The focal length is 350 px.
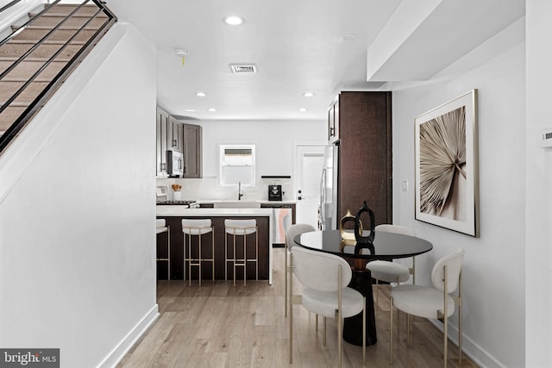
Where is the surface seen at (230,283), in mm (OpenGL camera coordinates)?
(-561, -1238, -4348)

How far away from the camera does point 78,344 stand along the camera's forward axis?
6.47 ft

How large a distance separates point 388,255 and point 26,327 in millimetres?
2010

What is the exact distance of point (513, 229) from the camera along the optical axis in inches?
83.8

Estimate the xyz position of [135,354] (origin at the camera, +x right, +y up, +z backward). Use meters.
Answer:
(-1.02, -1.25, -2.56)

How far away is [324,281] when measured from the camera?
2.26m

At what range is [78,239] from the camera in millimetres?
1992

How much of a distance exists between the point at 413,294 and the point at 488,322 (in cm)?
51

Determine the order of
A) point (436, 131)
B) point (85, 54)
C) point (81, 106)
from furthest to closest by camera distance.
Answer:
1. point (436, 131)
2. point (85, 54)
3. point (81, 106)

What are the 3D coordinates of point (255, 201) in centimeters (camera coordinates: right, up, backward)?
(-40, -34, -685)

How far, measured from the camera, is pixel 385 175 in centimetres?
429

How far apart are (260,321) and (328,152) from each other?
8.18 ft

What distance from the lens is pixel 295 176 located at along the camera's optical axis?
7027 mm

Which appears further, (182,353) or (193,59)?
(193,59)

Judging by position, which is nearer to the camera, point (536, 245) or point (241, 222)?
point (536, 245)

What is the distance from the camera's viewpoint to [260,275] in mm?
4480

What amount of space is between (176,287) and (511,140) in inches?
144

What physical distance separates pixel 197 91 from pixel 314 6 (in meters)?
2.68

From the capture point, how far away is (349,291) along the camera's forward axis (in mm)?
2527

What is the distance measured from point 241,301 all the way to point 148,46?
2639 millimetres

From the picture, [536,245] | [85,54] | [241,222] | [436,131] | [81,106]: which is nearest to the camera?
[536,245]

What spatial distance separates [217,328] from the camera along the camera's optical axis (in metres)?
3.03

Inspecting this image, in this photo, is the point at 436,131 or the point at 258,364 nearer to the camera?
the point at 258,364
